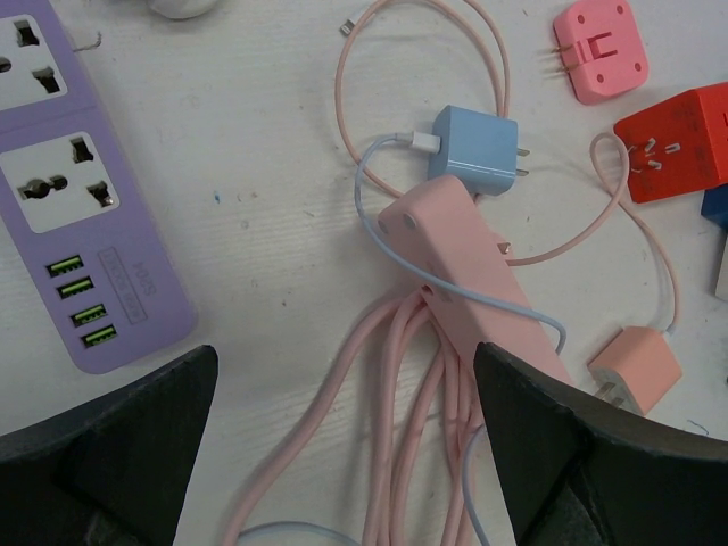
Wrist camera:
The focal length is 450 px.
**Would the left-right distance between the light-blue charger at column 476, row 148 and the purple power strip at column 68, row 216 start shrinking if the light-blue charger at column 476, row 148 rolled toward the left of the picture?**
yes

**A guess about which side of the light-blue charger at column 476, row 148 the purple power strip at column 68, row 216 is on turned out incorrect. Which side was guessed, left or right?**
right

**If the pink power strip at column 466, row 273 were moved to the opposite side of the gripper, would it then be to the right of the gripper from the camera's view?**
no

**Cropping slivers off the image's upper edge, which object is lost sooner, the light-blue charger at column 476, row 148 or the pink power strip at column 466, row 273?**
the light-blue charger

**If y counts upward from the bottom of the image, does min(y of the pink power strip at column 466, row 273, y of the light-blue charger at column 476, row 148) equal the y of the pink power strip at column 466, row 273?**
yes

